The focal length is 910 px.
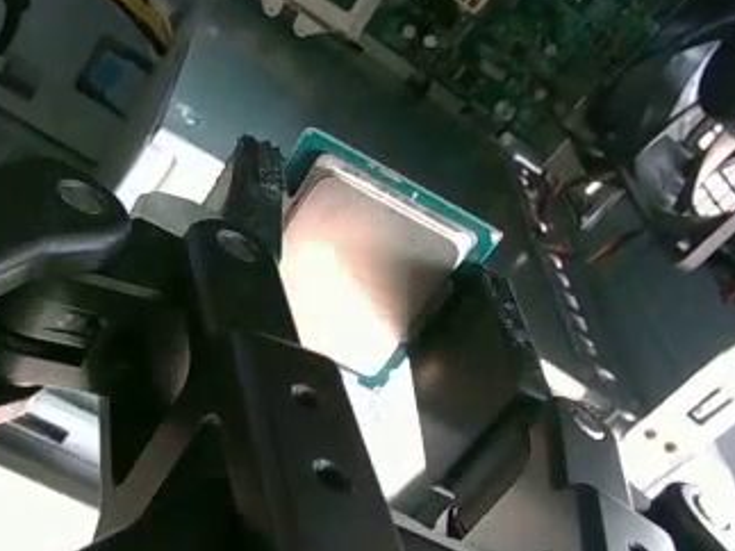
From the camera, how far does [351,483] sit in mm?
82

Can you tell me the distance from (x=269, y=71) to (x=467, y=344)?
145mm

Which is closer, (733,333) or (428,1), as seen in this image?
(733,333)

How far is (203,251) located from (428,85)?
247mm

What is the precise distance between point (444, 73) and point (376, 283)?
20.3cm

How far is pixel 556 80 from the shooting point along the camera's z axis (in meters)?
0.343

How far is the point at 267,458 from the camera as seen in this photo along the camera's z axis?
0.260 feet

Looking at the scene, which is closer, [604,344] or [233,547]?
[233,547]

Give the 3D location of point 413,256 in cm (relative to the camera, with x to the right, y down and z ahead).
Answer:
(0.7, -0.3, 15.1)

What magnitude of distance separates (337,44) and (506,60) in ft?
0.204

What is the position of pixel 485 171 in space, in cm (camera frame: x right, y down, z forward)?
(4.2, -3.7, 33.4)

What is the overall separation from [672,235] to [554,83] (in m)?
0.132

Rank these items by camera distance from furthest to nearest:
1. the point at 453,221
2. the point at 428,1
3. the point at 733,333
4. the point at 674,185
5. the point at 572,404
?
the point at 428,1 → the point at 674,185 → the point at 733,333 → the point at 453,221 → the point at 572,404

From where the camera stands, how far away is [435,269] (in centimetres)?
15.3

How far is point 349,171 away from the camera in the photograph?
0.143 metres

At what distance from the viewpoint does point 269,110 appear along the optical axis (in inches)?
9.57

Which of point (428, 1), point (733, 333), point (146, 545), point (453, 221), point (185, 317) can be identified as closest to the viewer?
point (146, 545)

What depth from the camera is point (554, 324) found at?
10.17 inches

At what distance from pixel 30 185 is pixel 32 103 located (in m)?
0.266

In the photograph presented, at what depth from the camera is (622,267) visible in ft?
0.932

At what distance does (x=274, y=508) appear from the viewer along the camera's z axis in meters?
0.075

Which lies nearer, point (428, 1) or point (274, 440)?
point (274, 440)

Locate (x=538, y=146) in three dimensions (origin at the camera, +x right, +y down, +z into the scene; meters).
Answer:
(0.065, -0.050, 0.358)
